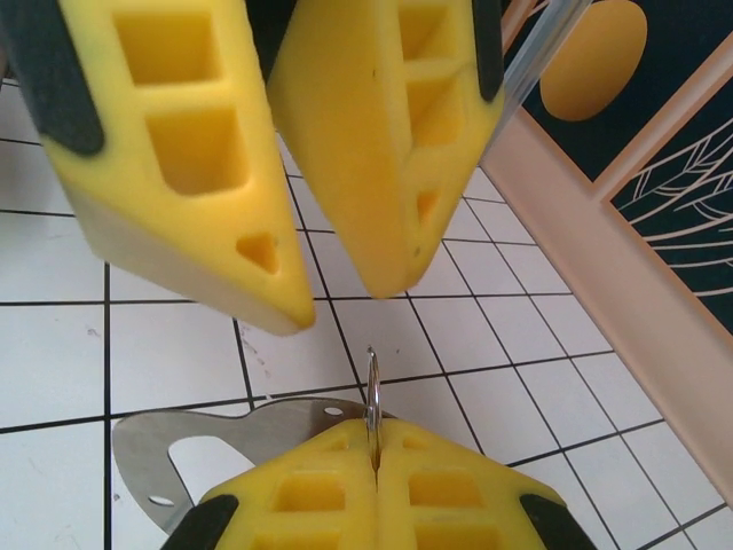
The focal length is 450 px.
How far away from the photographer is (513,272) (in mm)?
641

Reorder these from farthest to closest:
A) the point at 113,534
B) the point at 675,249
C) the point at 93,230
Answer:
1. the point at 675,249
2. the point at 113,534
3. the point at 93,230

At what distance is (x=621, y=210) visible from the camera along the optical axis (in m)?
0.648

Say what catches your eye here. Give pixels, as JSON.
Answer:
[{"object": "keyring", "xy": [371, 384]}]

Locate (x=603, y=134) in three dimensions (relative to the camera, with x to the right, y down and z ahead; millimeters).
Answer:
(356, -218, 674)

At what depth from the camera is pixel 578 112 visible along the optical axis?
2.321ft

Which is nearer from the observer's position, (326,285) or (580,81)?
(326,285)

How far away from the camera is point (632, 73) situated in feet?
2.087

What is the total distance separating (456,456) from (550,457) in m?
0.432

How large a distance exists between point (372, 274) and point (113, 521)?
11.24 inches

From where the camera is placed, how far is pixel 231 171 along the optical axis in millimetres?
64

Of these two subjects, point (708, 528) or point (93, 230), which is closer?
point (93, 230)

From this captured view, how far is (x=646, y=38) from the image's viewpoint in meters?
0.620

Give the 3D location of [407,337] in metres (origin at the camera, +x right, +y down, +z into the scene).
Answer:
(0.043, 0.060, 0.474)

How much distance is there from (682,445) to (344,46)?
0.645 meters

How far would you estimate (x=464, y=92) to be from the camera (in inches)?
2.92

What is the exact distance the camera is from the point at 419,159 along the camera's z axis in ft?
0.233

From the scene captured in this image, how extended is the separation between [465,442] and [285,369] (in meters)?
0.178
